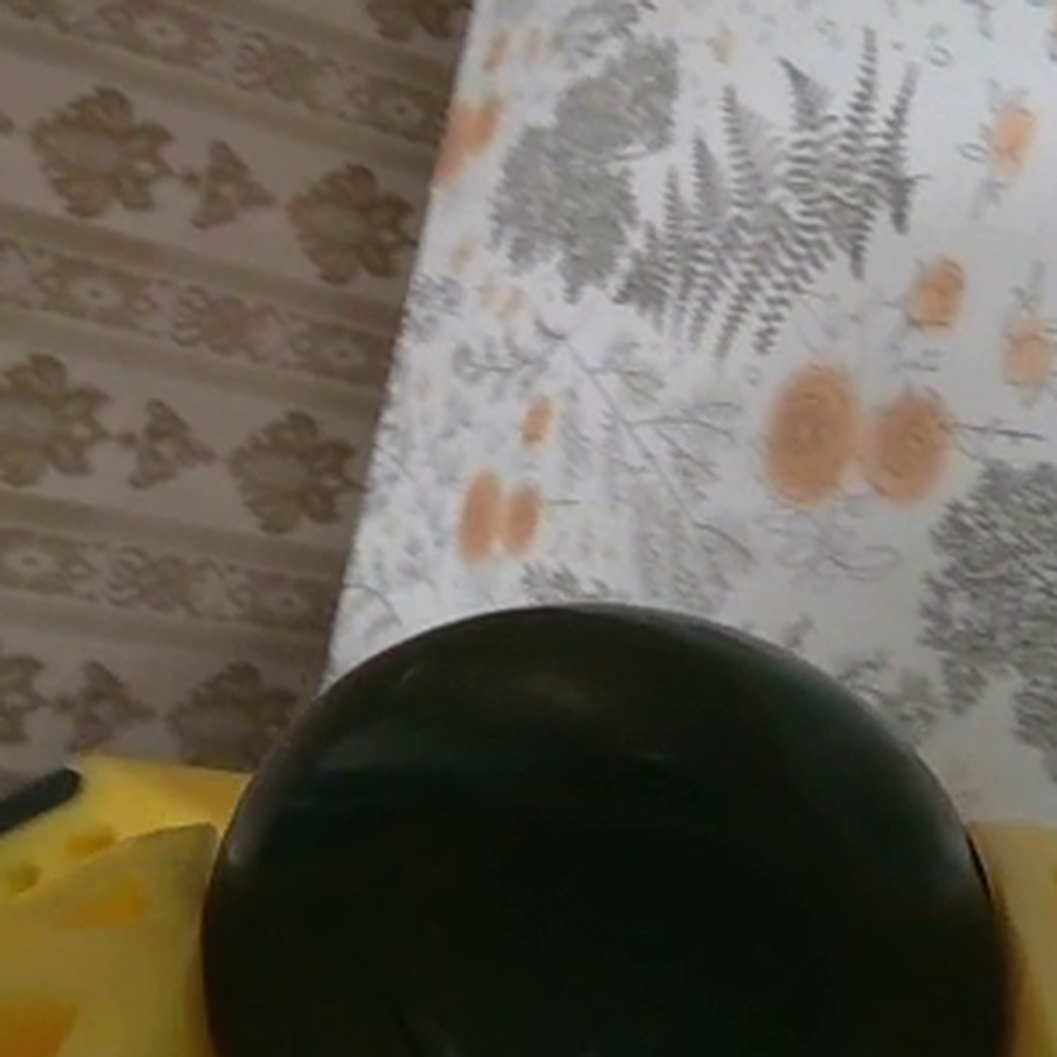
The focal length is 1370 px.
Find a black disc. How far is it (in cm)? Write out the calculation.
Location: (596, 922)
Edges: (208, 917), (988, 917)
Size in the image = 988 − 208 = 780 px
True size ≈ 4.6 cm
Depth = focal length × true size ÷ size in the image = 1370 × 4.6 ÷ 780 = 8.1 cm
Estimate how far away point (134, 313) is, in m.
0.716
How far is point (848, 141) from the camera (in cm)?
39.8
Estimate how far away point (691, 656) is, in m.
0.081
